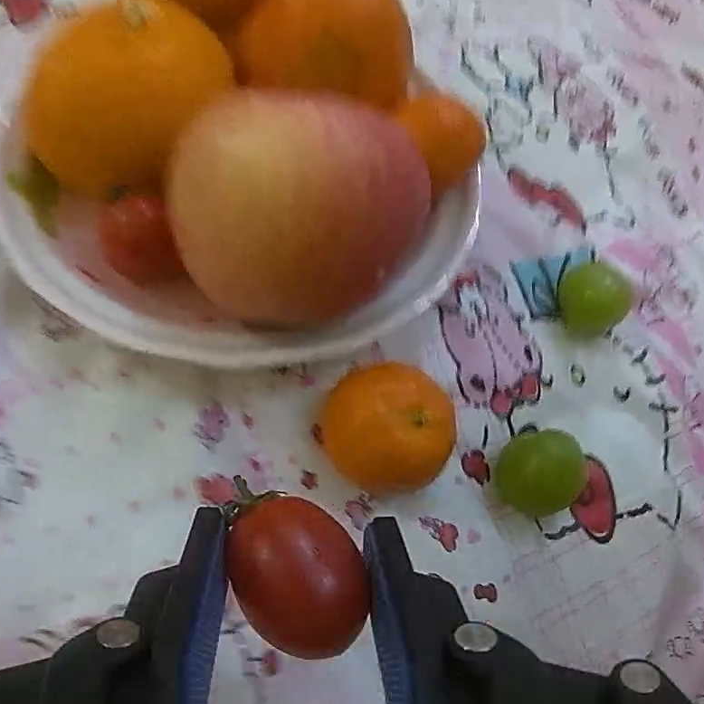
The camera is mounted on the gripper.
Question: Can you estimate how wide the apple actually is (cm)? Digits only.
Answer: 7.8

Question: Estimate the camera's range to the apple. In cm, please. Digits only.
Answer: 13.7

Question: What is the true 3D distance from the apple seen at (294, 205) to the red cherry tomato seen at (299, 585) (cm)? Digits only.
Answer: 9.1

